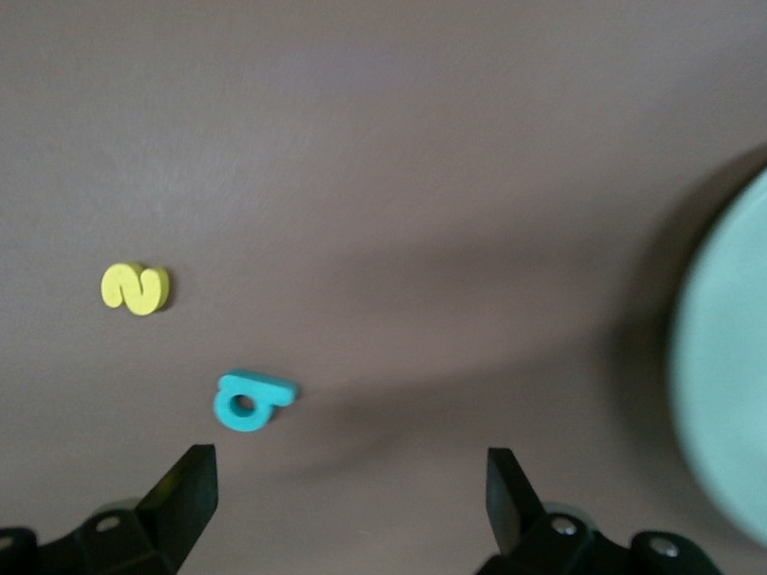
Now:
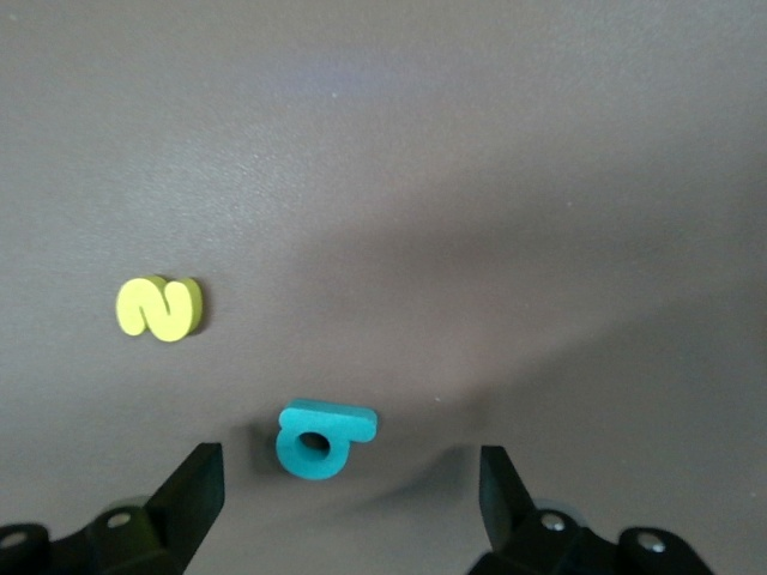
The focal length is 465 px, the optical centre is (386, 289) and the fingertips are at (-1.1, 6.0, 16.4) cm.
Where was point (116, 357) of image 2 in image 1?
[96, 322]
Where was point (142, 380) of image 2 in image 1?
[115, 342]
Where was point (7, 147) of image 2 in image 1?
[17, 139]
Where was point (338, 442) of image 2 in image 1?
[263, 405]
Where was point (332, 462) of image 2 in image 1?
[257, 420]
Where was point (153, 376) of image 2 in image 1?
[124, 340]
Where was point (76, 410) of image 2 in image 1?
[59, 360]
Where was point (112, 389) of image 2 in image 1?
[90, 347]
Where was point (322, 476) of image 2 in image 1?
[249, 429]
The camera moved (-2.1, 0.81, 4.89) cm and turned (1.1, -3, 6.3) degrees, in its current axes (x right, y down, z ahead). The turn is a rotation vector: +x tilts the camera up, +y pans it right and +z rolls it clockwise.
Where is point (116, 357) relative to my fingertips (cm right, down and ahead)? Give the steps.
In image 1: (96, 322)
Lens distortion: small, but the point shifts too little to triangulate reliably
Depth by eye: about 15.8 cm
Right of the camera = (x - centre x) * depth / focal length = (116 - 386) * 15.8 / 465 = -9.2 cm
Down from the camera = (y - centre y) * depth / focal length = (357 - 289) * 15.8 / 465 = 2.3 cm
Offset = (right, down, depth) - fingertips = (-9.2, 2.3, 15.8) - (-1.1, 6.0, 16.4) = (-8.1, -3.7, -0.6) cm
Is that point where the fingertips would close? no
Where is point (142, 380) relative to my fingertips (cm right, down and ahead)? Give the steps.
In image 1: (115, 342)
Lens distortion: small, but the point shifts too little to triangulate reliably
Depth by eye: about 15.9 cm
Right of the camera = (x - centre x) * depth / focal length = (142 - 386) * 15.9 / 465 = -8.3 cm
Down from the camera = (y - centre y) * depth / focal length = (380 - 289) * 15.9 / 465 = 3.1 cm
Offset = (right, down, depth) - fingertips = (-8.3, 3.1, 15.9) - (-1.1, 6.0, 16.4) = (-7.2, -2.9, -0.5) cm
Is that point where the fingertips would close? no
